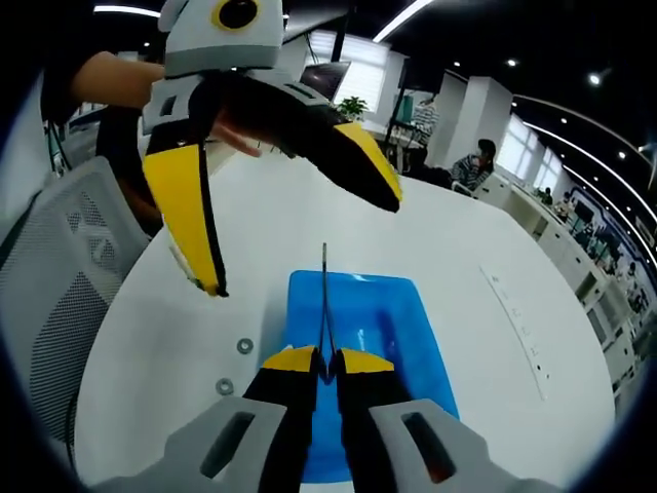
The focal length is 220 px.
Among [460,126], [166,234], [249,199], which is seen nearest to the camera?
[166,234]

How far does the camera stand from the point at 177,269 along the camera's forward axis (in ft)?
0.717

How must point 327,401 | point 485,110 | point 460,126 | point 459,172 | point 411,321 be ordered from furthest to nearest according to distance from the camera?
1. point 460,126
2. point 485,110
3. point 459,172
4. point 411,321
5. point 327,401

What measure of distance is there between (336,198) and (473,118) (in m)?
4.160

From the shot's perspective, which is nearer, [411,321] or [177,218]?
[177,218]

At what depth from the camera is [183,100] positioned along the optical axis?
6.8 cm

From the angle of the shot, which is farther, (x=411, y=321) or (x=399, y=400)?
(x=411, y=321)

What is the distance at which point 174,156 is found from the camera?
2.43 inches

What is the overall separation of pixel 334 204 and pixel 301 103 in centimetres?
32.1

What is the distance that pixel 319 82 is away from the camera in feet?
2.200

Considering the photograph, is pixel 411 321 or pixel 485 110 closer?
pixel 411 321

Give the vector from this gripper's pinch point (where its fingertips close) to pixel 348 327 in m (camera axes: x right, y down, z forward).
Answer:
(0.014, 0.017, 0.086)

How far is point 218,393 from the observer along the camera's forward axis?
132 mm

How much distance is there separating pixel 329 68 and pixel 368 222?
70.4 cm

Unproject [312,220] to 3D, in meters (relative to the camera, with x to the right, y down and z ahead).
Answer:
(-0.030, -0.049, 0.358)

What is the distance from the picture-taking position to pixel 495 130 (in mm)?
2714

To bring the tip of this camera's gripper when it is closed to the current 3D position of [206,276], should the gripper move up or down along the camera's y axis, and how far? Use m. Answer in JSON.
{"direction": "up", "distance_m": 0.053}

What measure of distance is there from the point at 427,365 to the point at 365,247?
207 mm

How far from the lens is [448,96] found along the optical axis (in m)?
3.147

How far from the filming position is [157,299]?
0.590 feet

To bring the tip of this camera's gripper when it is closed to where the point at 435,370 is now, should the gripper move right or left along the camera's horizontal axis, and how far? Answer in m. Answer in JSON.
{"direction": "right", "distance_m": 0.081}

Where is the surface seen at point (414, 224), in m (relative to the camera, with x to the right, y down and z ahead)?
(0.174, -0.053, 0.425)

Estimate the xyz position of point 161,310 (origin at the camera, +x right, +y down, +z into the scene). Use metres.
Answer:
(-0.179, 0.064, 0.172)

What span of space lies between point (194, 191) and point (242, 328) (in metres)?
0.161

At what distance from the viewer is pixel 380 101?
3.421 metres

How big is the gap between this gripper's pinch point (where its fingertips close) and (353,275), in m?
0.085

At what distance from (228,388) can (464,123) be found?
4.654m
